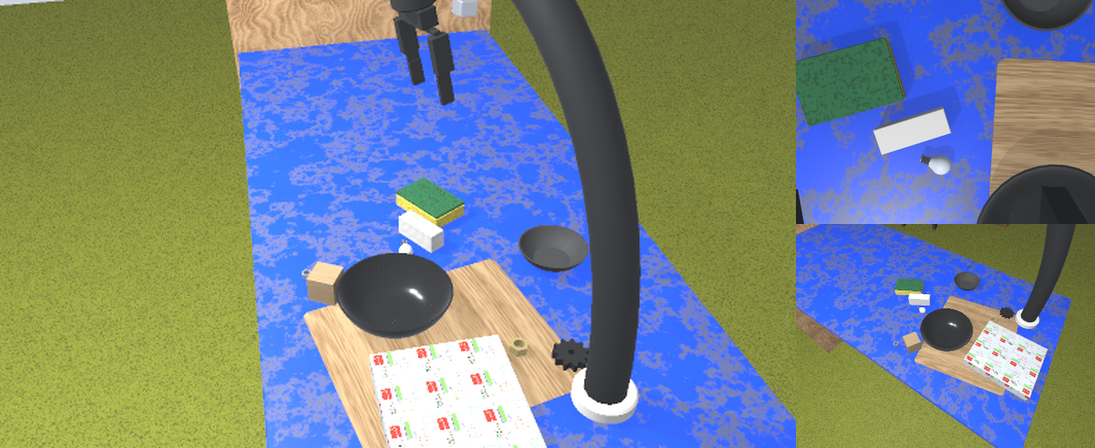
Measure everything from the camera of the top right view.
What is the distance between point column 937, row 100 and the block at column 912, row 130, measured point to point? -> 0.058 m
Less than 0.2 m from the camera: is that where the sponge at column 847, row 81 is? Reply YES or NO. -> NO
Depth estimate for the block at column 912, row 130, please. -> 0.383 m
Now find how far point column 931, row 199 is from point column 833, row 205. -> 0.125 m
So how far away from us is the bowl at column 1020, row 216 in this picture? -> 0.429 m
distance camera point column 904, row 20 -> 0.409 m
